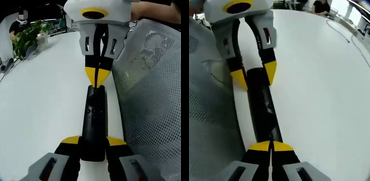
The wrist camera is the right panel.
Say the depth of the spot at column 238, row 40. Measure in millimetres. 232mm.
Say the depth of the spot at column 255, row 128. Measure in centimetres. The depth is 12.6cm.
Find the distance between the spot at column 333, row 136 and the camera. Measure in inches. I'd estimate 5.3in.
